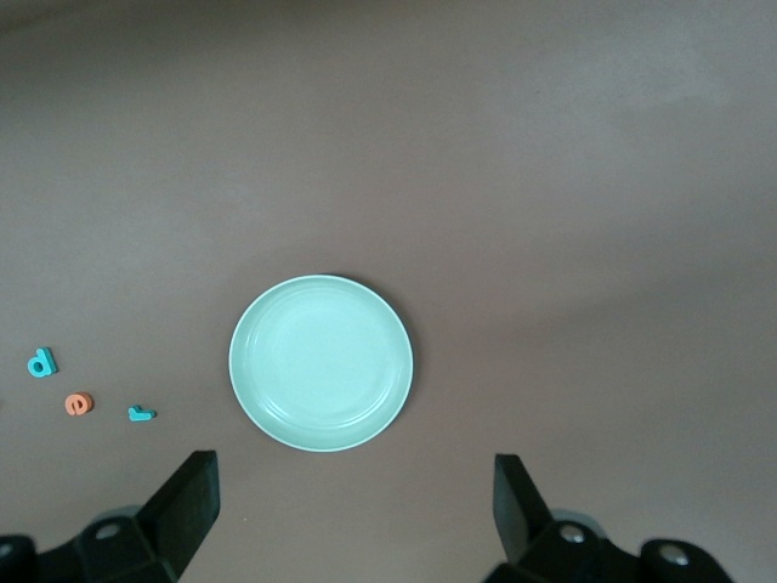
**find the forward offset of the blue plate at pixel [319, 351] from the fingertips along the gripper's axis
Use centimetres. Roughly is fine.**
36 cm

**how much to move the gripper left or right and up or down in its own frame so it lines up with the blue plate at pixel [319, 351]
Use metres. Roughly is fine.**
0.07 m left / 0.05 m down

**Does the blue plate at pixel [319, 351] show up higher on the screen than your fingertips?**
yes

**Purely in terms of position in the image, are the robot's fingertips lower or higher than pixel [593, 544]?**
higher

